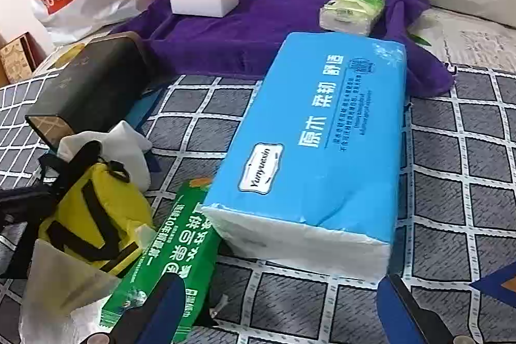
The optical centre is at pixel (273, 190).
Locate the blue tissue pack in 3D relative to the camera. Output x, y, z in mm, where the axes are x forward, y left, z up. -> (145, -18, 22)
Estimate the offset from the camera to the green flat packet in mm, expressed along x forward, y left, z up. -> (156, 60, -35)
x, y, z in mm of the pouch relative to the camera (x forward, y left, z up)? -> (181, 113, -7)
